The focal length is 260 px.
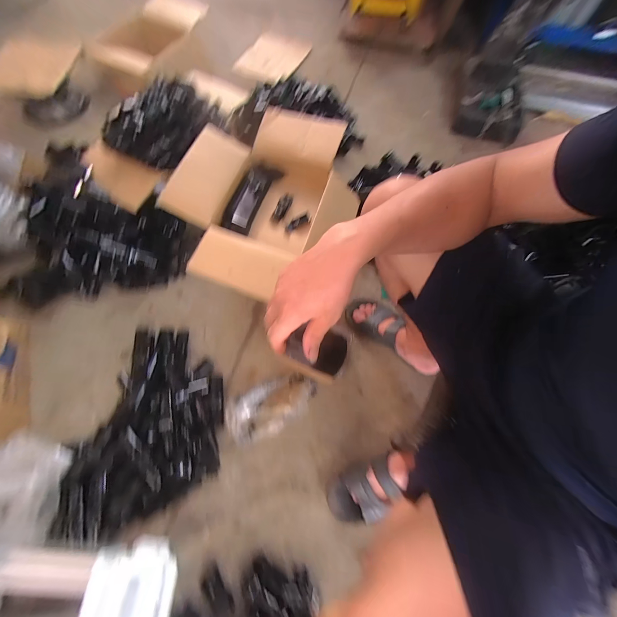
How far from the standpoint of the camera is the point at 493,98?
40.91 inches

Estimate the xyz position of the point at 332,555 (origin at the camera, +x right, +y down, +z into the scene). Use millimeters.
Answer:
(52, 541, 573)

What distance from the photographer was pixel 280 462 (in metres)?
0.633

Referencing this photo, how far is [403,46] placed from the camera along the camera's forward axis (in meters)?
1.266

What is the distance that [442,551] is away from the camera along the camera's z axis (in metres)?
0.296

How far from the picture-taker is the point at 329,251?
0.948 ft

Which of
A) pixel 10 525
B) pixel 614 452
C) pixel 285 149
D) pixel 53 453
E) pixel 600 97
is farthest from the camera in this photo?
pixel 600 97

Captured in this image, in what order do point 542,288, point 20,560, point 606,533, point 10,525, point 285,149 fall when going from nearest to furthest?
point 606,533 < point 542,288 < point 20,560 < point 10,525 < point 285,149

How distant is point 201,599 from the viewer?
53.7 cm

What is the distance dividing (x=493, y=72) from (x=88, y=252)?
1684 millimetres

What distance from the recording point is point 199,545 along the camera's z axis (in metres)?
0.569

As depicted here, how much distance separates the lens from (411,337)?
0.651m

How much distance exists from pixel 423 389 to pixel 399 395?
64mm

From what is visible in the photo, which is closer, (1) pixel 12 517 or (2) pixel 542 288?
(2) pixel 542 288

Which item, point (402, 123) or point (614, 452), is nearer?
point (614, 452)

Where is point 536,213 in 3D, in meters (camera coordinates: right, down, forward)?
(0.264, -0.110, 0.303)

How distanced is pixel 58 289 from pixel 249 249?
2.064 ft

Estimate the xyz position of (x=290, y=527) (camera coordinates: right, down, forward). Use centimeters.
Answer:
(-4.1, 49.7, 59.4)

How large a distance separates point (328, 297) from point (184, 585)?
0.693 metres

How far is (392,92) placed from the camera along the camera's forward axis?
1.285 m

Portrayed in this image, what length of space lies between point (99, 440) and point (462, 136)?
1579mm

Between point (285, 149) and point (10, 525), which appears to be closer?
point (10, 525)

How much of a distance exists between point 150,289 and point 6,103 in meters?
1.145
